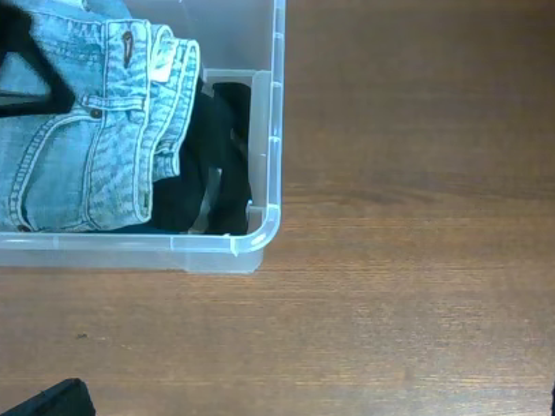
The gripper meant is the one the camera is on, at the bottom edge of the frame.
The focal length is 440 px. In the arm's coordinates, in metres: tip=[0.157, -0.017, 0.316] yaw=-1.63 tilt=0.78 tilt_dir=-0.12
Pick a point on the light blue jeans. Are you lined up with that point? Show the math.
Light blue jeans: at (53, 173)
Where the gripper would land, going straight down: (282, 403)
Error right in the image: about -0.185 m
Error up in the image: about 0.167 m
Image right, in the arm's axes = (cos(yaw), sin(yaw)) = (cos(-1.63), sin(-1.63)) = (-0.059, -0.998)
Image up, in the arm's axes = (-sin(yaw), cos(yaw)) = (0.998, -0.059)
Move = error right * image right + error up * image up = -0.185 * (-0.059, -0.998) + 0.167 * (0.998, -0.059) = (0.178, 0.175) m
New position = tip + move = (0.157, -0.017) + (0.178, 0.175) = (0.335, 0.158) m
Distance to move = sqrt(0.178^2 + 0.175^2) = 0.250 m
Lined up (within 0.02 m)? 0.250 >= 0.02, so no
